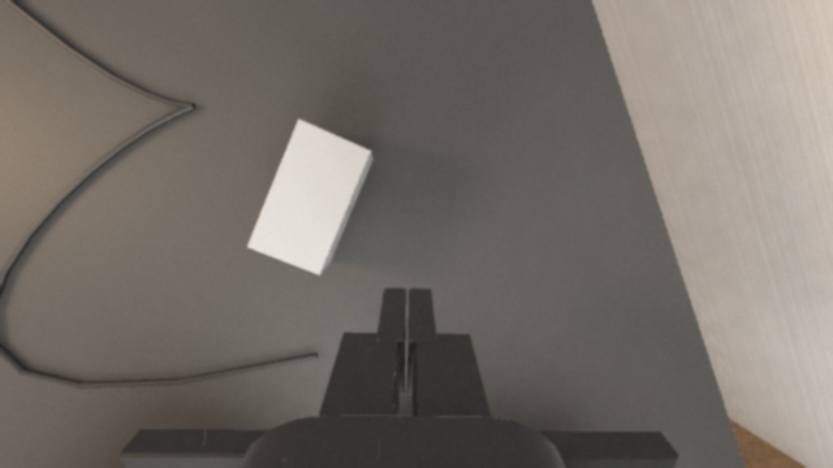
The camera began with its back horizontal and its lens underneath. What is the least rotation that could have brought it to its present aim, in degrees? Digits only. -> 8
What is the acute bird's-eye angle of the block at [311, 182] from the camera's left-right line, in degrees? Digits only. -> 67
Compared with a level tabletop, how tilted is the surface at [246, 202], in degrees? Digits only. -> 0
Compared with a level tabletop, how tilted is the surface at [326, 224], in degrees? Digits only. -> 0
